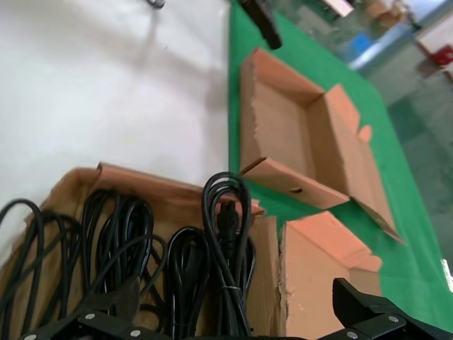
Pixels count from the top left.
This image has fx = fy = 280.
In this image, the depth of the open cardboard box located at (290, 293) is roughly 11.7 in.
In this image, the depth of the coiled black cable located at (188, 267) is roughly 10.7 in.
